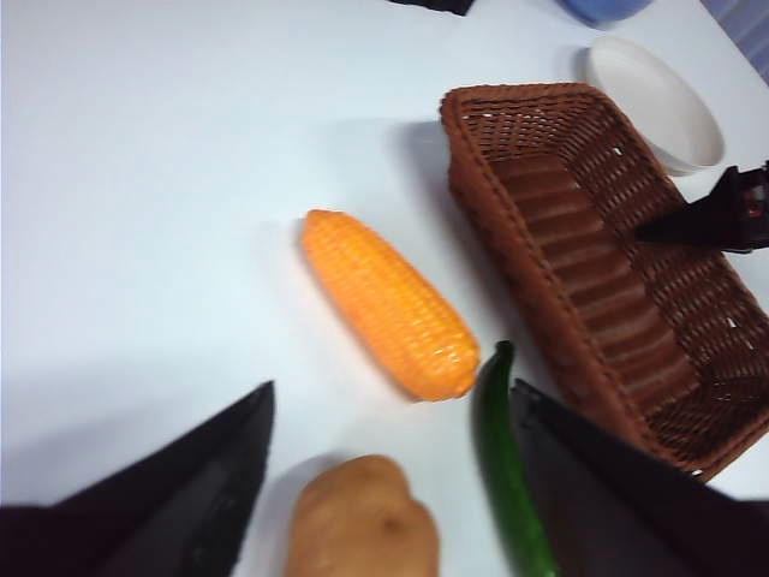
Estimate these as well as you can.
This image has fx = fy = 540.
[request] Compute the left/right, up/down and forward/back components of the move to the potato at (358, 525), in the hand frame.
Options: 0.5 inches to the left, 3.5 inches up and 2.1 inches forward | 0.5 inches to the left, 3.5 inches down and 2.1 inches forward
[reply] 0.5 inches to the left, 3.5 inches down and 2.1 inches forward
[request] Left/right offset of the corn at (412, 331) with respect to the end effector? I need it in inches.
[reply] 0.4 inches to the right
[request] Along the approach direction, how far is the corn at (412, 331) past the fingertips?
Options: 3.3 inches | 5.9 inches
[reply] 5.9 inches
[request] Are the gripper fingertips closer than 30 inches to the basket at (650, 331)?
Options: No | Yes
[reply] Yes
